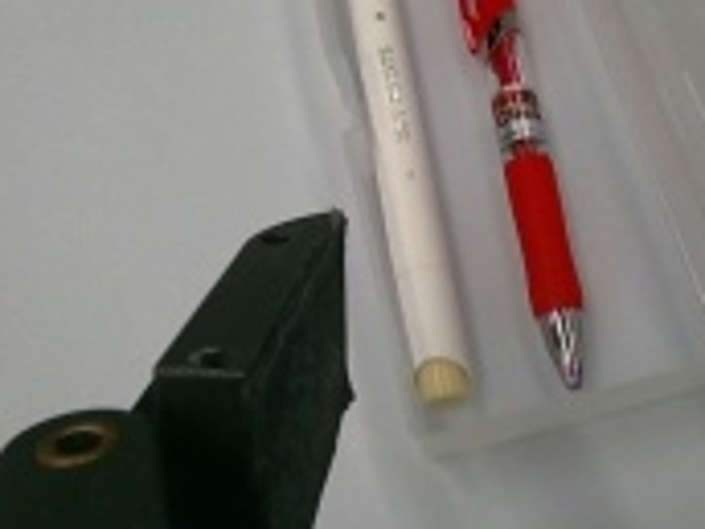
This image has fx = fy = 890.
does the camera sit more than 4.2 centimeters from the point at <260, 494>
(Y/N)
Y.

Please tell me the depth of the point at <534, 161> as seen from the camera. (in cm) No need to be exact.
Roughly 20 centimeters.

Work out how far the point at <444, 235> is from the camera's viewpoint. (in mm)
Roughly 206 millimeters.

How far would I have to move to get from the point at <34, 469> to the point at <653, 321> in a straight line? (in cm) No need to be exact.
Roughly 15 centimeters.

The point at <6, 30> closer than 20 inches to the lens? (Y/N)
Y.

